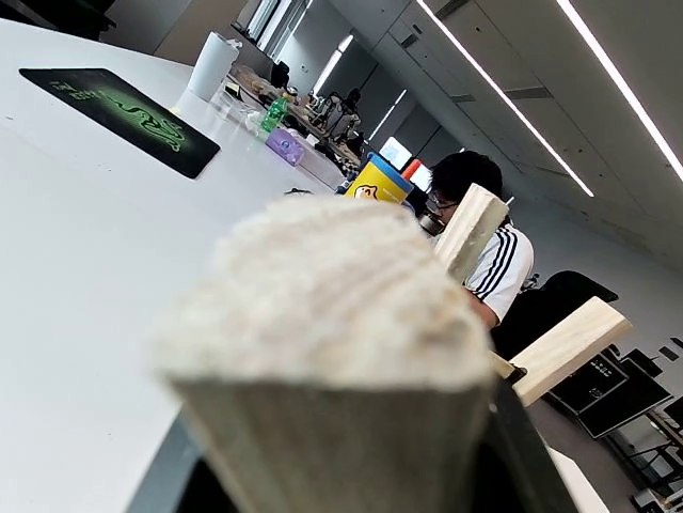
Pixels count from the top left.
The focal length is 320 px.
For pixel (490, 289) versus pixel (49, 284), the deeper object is pixel (490, 289).
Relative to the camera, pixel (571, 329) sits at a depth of 28.6 centimeters.
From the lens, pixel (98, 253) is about 27.4 centimeters away.
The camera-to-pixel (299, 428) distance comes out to 4.9 centimeters.
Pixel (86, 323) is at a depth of 22.2 centimeters.
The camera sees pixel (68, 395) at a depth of 18.2 centimeters.
